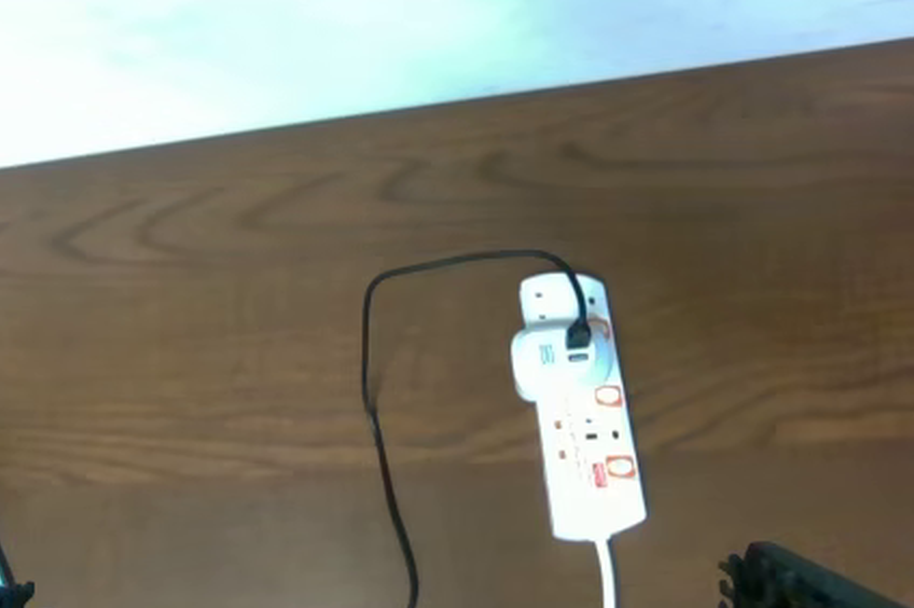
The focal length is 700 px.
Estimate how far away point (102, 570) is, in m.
0.575
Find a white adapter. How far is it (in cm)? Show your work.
Pixel: (570, 382)
Opposite edges: (549, 275), (599, 540)
Size in the image = sqrt((599 - 549)**2 + (540 - 275)**2) = 270 px
Physical size ~ 20.7 cm
Depth = focal length * physical size / size in the image = 700 * 20.7 / 270 = 53.7 cm
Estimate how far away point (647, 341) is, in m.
0.560
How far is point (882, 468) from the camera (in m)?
0.497
